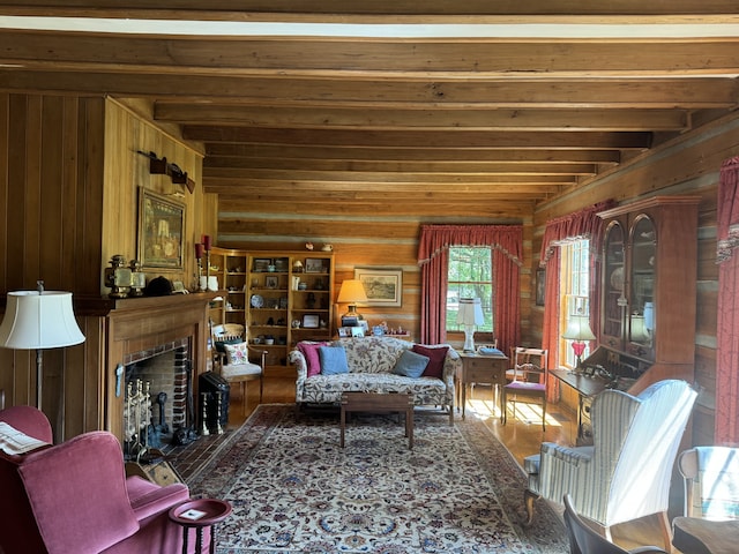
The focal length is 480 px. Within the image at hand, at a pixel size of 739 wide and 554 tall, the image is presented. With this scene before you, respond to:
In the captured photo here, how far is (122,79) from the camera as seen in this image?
3.38 metres

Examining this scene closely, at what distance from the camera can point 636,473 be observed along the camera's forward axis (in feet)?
8.75

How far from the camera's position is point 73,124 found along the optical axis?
137 inches

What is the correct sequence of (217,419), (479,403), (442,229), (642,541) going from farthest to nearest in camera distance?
(442,229)
(479,403)
(217,419)
(642,541)

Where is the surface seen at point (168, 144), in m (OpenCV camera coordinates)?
(-1.90, -1.25, 4.53)

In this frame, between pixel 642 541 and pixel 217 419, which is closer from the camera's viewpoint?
pixel 642 541

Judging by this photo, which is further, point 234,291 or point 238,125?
point 234,291

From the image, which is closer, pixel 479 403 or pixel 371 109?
pixel 371 109

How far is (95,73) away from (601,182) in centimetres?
497

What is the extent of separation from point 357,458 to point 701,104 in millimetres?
3791

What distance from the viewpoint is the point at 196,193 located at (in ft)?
17.6

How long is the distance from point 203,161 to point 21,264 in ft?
8.86

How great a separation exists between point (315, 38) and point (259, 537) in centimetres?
298

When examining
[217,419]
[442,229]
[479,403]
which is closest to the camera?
[217,419]

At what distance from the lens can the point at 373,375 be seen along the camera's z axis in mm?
5750

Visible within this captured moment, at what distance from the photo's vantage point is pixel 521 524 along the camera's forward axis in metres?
3.13

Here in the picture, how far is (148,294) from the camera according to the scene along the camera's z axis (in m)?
3.93

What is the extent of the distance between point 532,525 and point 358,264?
5349 mm

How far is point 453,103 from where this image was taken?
11.1ft

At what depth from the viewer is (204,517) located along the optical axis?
82.4 inches

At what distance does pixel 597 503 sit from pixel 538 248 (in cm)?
522

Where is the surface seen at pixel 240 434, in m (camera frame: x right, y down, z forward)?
(-1.29, 1.58, 4.80)

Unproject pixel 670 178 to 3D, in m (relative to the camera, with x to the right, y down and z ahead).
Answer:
(2.53, -0.83, 4.03)
